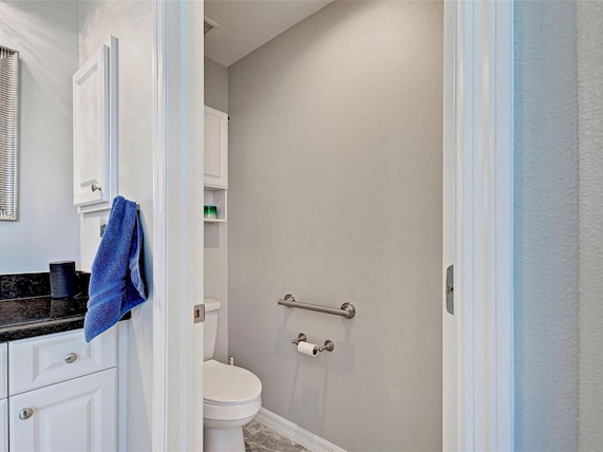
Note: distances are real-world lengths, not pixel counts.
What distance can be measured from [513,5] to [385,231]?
3.88ft

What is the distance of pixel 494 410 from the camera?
20.1 inches

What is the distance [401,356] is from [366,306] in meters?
0.27

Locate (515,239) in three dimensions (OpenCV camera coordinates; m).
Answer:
(0.32, 0.02, 0.51)

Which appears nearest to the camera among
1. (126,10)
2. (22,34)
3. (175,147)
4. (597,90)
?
(597,90)

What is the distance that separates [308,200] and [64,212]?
129 centimetres

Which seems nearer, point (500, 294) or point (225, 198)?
point (500, 294)

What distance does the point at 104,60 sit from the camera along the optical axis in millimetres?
1328

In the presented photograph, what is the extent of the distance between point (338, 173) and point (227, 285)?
1171 mm

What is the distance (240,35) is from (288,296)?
1.66 m

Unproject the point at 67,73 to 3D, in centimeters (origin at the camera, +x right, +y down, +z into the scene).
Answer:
(-121, -79, 170)

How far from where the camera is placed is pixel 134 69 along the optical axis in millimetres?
1212

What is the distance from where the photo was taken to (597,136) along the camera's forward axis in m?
0.45

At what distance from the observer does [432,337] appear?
147 cm

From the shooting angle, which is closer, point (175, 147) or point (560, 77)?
point (560, 77)

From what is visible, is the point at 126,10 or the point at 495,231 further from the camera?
the point at 126,10

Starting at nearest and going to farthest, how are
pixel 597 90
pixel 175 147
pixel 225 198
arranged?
1. pixel 597 90
2. pixel 175 147
3. pixel 225 198

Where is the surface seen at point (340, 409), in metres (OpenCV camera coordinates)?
(0.21, 0.97, 1.79)

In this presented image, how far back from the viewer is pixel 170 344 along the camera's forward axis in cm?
103

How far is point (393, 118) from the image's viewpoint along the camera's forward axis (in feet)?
5.31

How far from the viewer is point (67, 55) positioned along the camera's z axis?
5.60 ft

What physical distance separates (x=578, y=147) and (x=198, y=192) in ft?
3.12

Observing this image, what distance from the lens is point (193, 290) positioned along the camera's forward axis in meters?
1.07
